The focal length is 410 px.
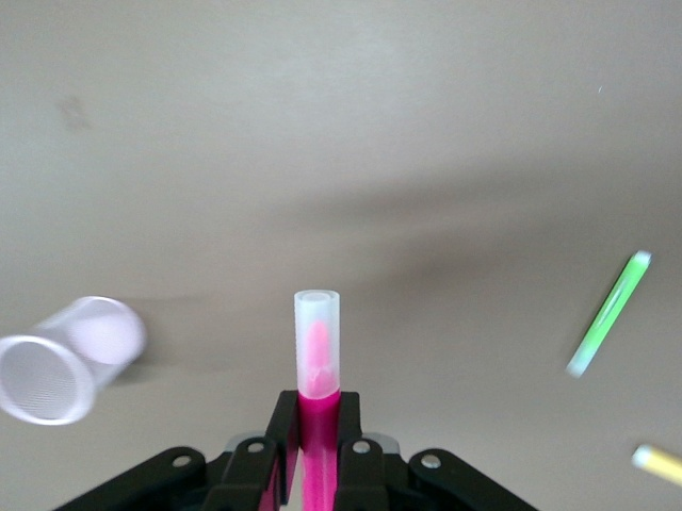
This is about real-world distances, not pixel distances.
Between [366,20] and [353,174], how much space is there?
0.12m

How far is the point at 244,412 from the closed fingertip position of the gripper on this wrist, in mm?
343

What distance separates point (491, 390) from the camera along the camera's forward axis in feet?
1.45

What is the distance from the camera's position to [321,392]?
14.6cm

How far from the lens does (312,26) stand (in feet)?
1.11

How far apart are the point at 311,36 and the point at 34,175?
0.30 m

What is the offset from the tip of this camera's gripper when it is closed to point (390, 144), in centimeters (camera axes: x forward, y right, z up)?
(20.2, 5.1, 16.5)

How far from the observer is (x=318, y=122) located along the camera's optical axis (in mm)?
364

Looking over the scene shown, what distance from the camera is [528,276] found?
0.40 meters

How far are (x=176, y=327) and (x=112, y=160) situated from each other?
7.06 inches

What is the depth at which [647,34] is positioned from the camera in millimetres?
327

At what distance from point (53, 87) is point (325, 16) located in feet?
0.83

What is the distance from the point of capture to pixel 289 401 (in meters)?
0.15

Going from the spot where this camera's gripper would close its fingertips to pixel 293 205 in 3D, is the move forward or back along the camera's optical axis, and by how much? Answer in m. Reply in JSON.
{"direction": "forward", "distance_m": 0.226}

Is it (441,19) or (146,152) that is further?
(146,152)

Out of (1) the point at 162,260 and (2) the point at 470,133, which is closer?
(2) the point at 470,133

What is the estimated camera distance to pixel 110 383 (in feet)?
1.55

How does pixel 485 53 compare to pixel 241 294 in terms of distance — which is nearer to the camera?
pixel 485 53

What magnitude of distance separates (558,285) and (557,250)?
0.04 m

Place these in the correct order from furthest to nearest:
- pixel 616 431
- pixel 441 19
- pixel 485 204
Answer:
1. pixel 616 431
2. pixel 485 204
3. pixel 441 19

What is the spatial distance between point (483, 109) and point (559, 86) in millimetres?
64

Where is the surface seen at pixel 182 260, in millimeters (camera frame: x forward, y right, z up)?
(416, -163, 0)

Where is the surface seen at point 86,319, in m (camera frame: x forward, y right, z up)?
(0.401, -0.252, -0.059)

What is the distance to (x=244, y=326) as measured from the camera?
0.43 metres

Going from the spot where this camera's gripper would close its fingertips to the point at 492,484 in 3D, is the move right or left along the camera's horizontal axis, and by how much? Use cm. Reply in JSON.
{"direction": "right", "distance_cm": 4.7}

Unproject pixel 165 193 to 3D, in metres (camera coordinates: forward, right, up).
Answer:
(0.394, -0.171, 0.064)

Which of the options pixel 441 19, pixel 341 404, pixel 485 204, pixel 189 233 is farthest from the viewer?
pixel 189 233
